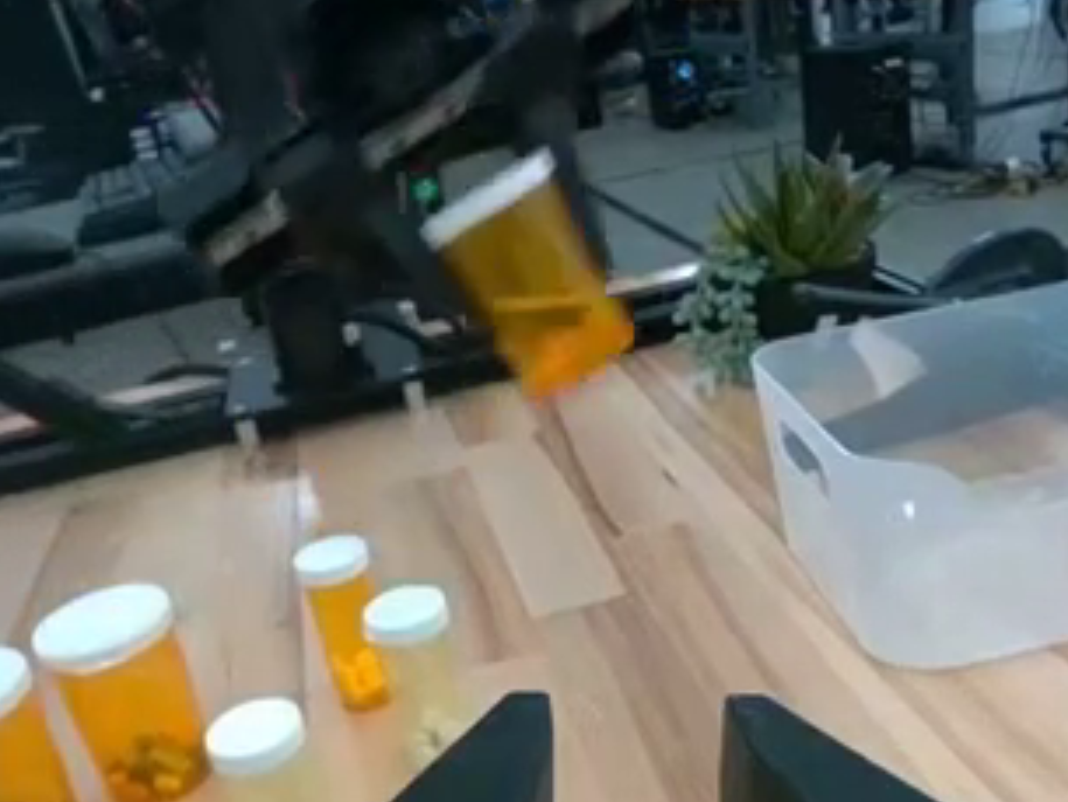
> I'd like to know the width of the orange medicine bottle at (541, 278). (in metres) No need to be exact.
Roughly 0.04 metres.
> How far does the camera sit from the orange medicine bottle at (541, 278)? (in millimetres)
Roughly 345 millimetres.
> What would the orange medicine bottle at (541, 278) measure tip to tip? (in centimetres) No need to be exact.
Roughly 7 centimetres.
